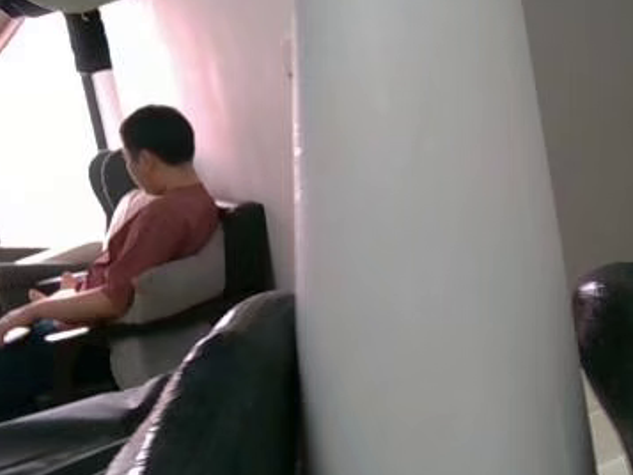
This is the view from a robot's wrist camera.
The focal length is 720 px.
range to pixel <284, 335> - 0.084 m
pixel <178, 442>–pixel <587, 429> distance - 0.046 m
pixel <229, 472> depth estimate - 0.064 m
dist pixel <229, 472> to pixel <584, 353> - 0.048 m
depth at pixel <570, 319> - 0.083 m
